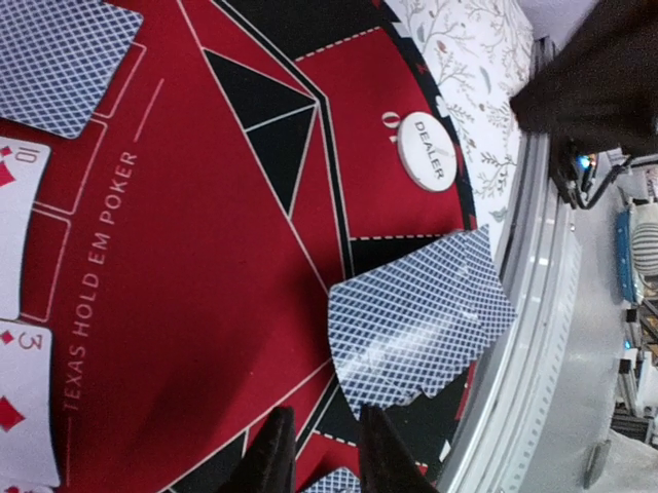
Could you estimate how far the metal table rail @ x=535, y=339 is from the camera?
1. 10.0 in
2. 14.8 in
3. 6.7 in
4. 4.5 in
1

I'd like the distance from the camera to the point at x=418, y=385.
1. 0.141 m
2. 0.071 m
1

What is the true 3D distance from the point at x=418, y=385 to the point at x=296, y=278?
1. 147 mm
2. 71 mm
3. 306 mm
2

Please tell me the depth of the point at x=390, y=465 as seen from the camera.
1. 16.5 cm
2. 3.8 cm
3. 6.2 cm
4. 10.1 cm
3

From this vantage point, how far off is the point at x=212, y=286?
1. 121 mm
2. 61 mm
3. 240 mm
1

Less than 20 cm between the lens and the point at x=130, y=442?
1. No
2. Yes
2

